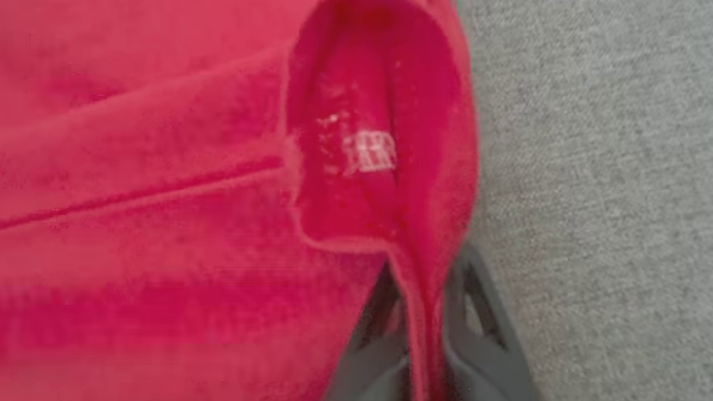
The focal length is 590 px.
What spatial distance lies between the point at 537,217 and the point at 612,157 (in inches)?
0.81

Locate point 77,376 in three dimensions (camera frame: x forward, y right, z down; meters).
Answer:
(0.121, -0.054, 0.034)

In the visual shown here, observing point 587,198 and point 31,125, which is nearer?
point 587,198

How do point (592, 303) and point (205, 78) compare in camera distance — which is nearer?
point (592, 303)

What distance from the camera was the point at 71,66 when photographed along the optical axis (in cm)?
14.4

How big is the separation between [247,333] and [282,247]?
0.058 feet

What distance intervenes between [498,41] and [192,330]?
88 mm

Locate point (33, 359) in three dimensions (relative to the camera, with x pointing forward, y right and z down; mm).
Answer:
(123, -62, 31)

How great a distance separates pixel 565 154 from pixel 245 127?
0.07 m

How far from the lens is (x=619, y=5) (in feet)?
0.42

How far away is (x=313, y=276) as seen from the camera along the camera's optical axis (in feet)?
0.38

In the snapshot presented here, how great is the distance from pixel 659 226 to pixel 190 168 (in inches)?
3.74

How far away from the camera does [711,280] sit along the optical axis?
0.10m

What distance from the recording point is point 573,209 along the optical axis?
0.370 feet

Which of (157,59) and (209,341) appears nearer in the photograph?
(209,341)

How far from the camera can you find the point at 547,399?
0.330 ft

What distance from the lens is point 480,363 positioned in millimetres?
74

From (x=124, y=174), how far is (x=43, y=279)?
1.00 inches

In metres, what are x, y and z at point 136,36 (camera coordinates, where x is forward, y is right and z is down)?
(0.144, -0.048, -0.037)

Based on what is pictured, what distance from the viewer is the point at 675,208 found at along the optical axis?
0.356 ft

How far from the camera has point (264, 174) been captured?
12.1 cm
